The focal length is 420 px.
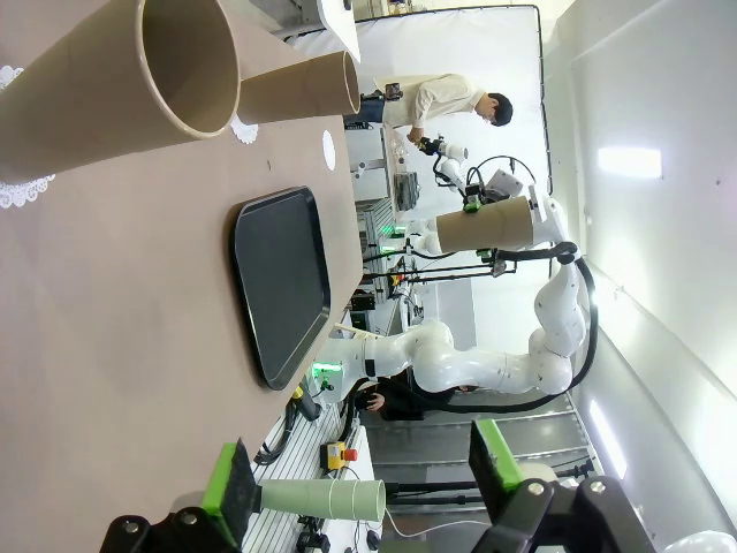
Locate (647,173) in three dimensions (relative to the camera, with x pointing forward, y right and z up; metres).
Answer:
(2.376, 1.966, 0.754)

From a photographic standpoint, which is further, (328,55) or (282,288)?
(282,288)

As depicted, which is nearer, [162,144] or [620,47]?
[162,144]

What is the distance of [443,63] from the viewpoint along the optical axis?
3.07 meters

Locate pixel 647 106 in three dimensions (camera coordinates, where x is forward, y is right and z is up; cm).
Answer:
(221.3, 192.9, 119.8)

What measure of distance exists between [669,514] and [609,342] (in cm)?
162.6

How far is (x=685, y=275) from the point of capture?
201.8 cm

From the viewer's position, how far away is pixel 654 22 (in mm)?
1818

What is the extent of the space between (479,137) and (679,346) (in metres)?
2.33

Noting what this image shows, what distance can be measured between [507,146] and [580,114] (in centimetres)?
89.6

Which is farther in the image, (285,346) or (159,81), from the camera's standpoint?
(285,346)

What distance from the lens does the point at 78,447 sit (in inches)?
9.26

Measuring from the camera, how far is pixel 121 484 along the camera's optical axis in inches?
10.69

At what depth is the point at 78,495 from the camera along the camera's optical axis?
224 millimetres

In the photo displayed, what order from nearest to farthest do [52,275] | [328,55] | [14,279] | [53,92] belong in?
[53,92]
[14,279]
[52,275]
[328,55]

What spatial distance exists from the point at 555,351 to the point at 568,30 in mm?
3745

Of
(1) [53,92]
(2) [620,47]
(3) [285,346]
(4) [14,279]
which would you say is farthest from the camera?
(2) [620,47]

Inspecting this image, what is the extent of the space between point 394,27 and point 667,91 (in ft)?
6.98

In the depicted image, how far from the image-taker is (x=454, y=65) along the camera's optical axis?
3.07 m

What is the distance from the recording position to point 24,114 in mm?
145

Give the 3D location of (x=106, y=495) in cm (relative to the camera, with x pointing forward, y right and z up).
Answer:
(25.1, -20.4, -16.9)

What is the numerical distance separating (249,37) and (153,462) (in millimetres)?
544

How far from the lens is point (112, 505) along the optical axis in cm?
25.5
